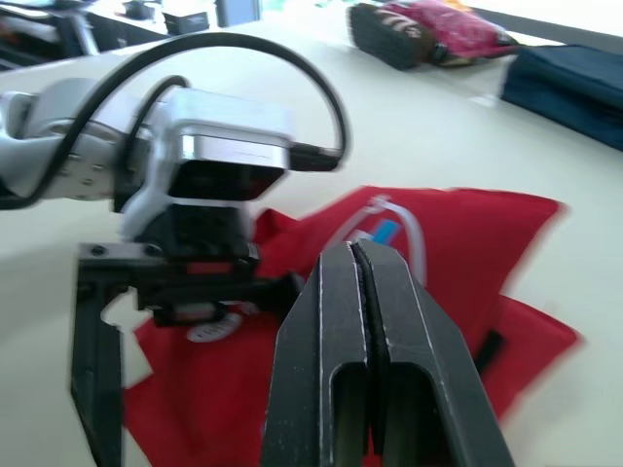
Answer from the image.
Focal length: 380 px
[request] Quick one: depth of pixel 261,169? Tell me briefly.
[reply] Somewhere near 15.0 centimeters.
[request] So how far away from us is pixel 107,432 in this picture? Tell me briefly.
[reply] Its depth is about 12.5 centimeters.
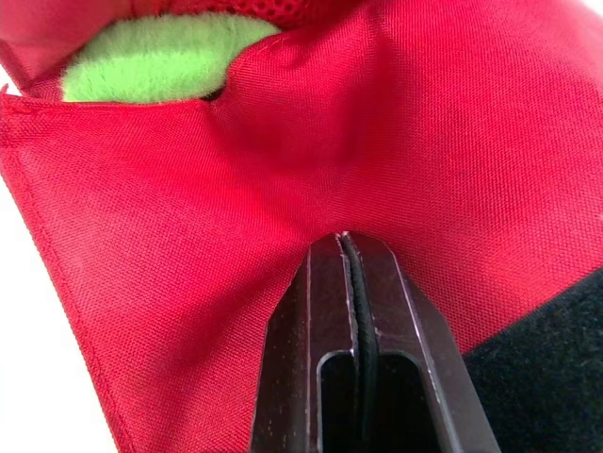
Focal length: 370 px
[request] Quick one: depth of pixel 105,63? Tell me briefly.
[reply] Somewhere near 9.8 centimeters.
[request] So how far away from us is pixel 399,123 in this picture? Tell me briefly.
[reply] Its depth is about 9.2 centimeters.
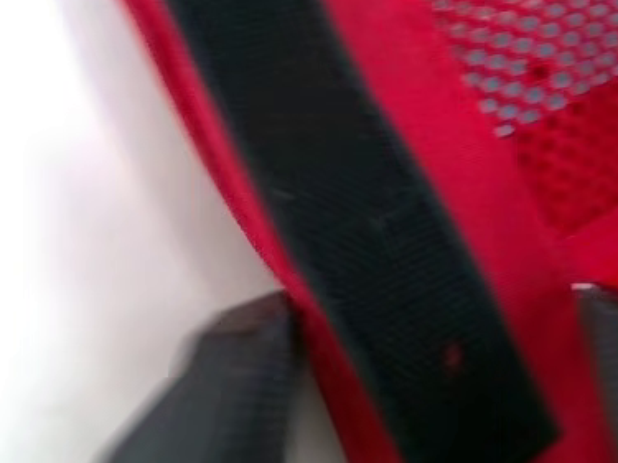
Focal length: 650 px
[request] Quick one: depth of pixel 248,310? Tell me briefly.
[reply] Somewhere near 8.8 centimeters.
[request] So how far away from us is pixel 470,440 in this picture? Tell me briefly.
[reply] Its depth is about 8.4 centimeters.
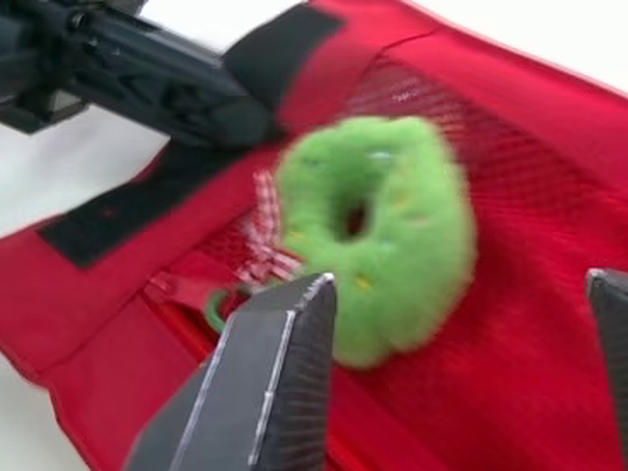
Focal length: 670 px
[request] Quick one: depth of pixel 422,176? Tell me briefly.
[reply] Somewhere near 17.2 centimeters.
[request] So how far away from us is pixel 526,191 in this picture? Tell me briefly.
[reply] Its depth is about 17.6 centimeters.
